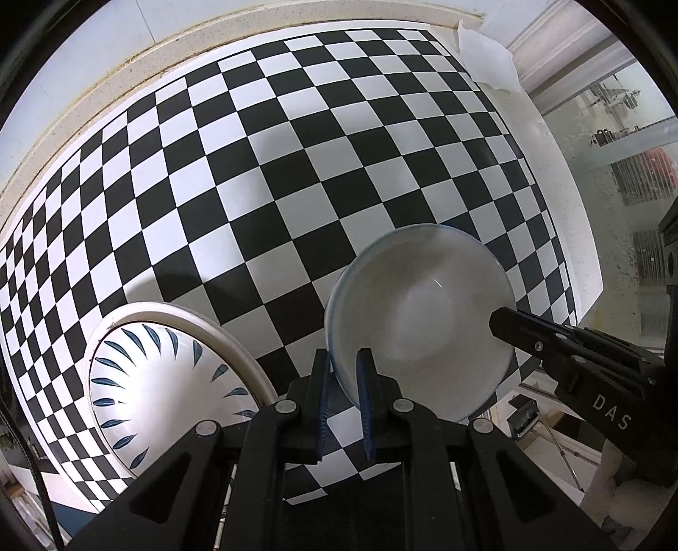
Calculate the distance from the white plate located at (169, 396) to pixel (328, 86). Answer in cm. Leave out the unit.
Answer: 34.6
I'm trying to tell which is farther from the camera, pixel (328, 86) or the white plate located at (169, 396).
Answer: pixel (328, 86)
Can you tell how far pixel (152, 108) is from the camera? Answer in cm. Leave out the unit.
Answer: 18.3
How far away does pixel (431, 295) sit from the point where this was shot? Answer in cm. Leave out the unit.
Answer: 16.5
Depth to pixel (227, 411), please. Answer in cm. Leave out the unit.
Answer: 17.6
nearer the camera? pixel (236, 400) or pixel (252, 277)
Answer: pixel (236, 400)
distance camera pixel (156, 284)
Answer in cm. Leave out the unit.
Answer: 19.6
